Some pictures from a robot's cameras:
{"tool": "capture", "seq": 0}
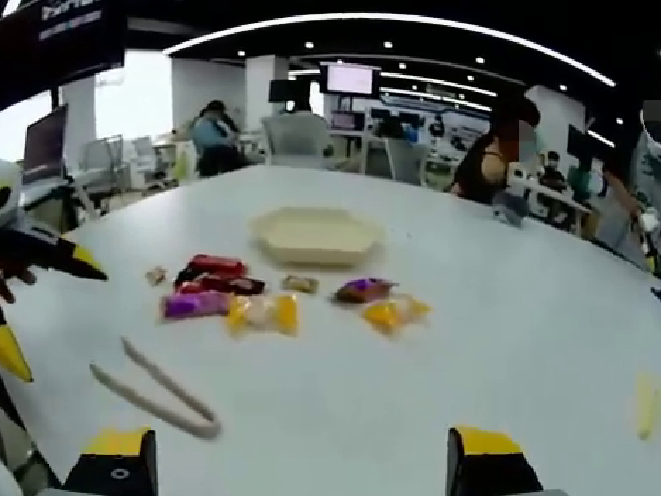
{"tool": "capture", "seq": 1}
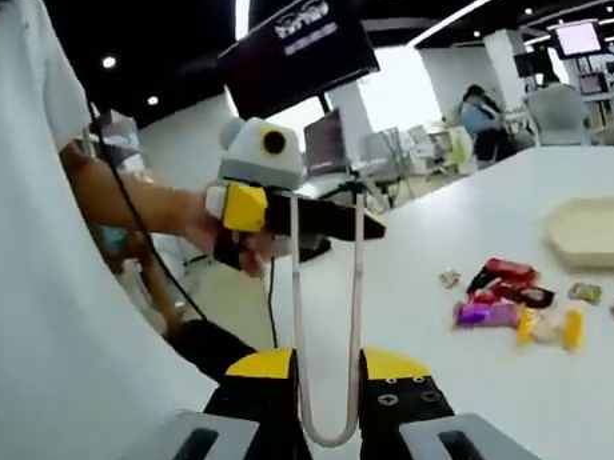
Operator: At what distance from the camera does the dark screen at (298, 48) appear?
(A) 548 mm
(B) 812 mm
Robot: B
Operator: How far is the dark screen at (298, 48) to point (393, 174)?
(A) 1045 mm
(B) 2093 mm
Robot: B
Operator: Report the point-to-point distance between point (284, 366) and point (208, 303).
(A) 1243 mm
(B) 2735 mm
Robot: B
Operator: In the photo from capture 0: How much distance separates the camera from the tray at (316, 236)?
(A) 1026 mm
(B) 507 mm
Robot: B
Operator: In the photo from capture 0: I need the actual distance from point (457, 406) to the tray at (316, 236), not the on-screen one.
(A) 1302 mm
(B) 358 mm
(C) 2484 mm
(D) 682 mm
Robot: B
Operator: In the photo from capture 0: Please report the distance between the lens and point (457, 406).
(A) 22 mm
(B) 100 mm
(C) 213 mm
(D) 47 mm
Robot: C
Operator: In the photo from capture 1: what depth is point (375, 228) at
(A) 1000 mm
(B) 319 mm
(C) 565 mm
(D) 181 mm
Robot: D
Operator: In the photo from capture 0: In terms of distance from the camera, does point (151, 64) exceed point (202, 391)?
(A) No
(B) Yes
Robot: B
